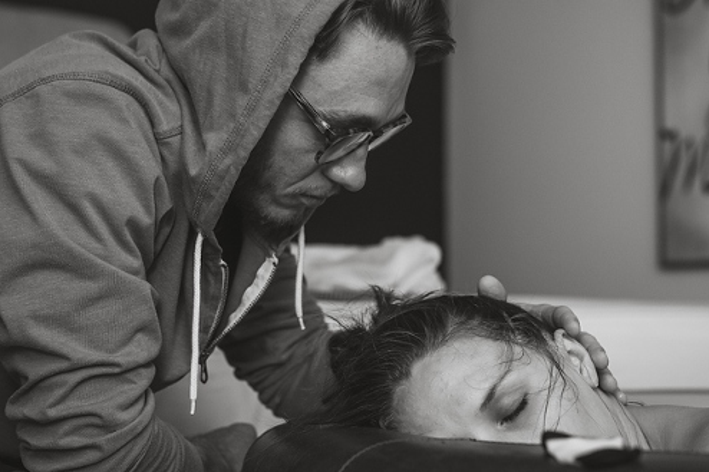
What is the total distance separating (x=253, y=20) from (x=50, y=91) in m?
0.27

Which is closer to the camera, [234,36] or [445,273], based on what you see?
[234,36]

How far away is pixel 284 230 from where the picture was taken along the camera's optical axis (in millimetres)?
1453

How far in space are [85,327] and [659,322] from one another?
136 cm

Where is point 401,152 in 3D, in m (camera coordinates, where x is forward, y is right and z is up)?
(4.67, 0.21, 0.37)

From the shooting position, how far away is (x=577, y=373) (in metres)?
1.23

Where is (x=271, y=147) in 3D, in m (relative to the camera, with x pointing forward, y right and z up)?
(1.37, -0.11, 0.12)

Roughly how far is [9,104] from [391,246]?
1599mm

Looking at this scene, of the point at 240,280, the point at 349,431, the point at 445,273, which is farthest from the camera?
the point at 445,273

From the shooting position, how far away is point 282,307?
67.4 inches

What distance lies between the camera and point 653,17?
13.2ft

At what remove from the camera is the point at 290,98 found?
53.6 inches

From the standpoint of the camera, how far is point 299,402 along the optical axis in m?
1.63

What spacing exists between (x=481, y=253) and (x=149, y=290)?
3658 mm

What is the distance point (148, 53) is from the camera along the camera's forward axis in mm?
1385

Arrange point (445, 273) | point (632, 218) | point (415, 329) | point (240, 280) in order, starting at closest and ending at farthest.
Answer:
point (415, 329) → point (240, 280) → point (632, 218) → point (445, 273)

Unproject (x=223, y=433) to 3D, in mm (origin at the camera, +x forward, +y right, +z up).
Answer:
(1554, -192, -290)

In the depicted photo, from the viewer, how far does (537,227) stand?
4.47 m

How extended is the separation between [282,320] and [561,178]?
2854 millimetres

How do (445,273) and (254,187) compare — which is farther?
(445,273)

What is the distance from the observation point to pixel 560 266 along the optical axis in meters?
4.37

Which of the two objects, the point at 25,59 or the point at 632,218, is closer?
the point at 25,59

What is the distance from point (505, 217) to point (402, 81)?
3244mm
